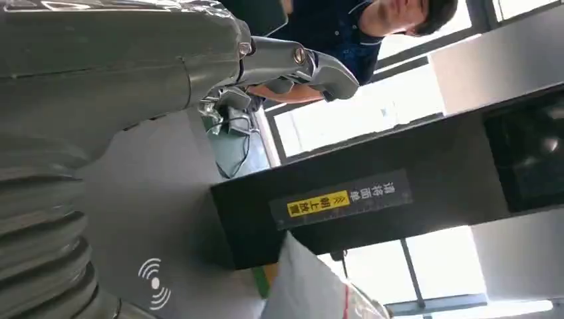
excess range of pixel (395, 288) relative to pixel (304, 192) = 249.5 centimeters
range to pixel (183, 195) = 41.8 centimeters
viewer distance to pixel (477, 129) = 37.7 centimeters
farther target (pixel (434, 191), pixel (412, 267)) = pixel (412, 267)
